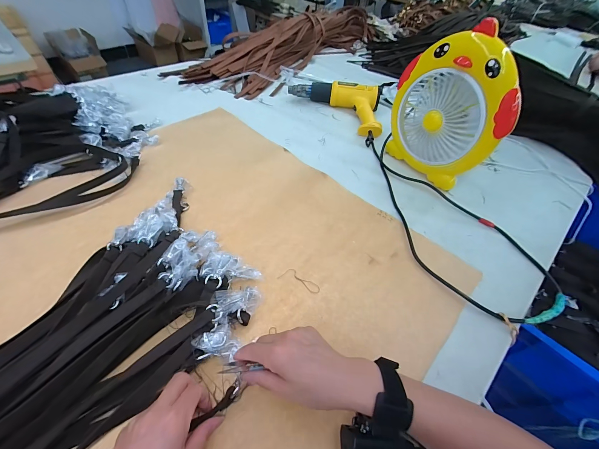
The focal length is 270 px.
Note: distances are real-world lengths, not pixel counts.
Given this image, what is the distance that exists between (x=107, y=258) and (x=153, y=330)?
0.483 feet

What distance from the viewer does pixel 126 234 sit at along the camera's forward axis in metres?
0.45

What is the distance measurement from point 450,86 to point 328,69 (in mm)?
649

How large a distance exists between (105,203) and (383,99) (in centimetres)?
82.9

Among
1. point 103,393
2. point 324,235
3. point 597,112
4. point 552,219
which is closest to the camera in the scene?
point 103,393

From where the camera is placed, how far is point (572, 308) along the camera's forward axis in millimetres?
882

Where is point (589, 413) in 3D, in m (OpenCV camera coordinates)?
(0.690, 0.452, 0.638)

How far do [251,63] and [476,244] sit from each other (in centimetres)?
87.3

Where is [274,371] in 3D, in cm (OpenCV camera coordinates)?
(-2.6, 15.2, 27.7)

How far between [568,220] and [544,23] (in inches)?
79.86

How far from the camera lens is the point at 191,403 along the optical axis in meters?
0.28

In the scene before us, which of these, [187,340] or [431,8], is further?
[431,8]

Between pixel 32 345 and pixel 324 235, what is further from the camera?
pixel 324 235

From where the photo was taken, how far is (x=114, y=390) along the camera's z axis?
11.93 inches

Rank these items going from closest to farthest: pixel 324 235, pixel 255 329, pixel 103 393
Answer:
pixel 103 393 → pixel 255 329 → pixel 324 235

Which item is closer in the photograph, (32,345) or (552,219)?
(32,345)

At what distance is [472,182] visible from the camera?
64.1cm

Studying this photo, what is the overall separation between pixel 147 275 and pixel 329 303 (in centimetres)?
27.3

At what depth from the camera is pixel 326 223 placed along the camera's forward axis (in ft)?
1.70

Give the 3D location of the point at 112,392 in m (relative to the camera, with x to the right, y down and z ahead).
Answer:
(-0.212, 0.190, 0.303)

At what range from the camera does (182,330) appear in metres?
0.34

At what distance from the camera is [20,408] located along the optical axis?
10.77 inches

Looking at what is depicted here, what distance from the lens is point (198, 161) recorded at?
62.3 centimetres
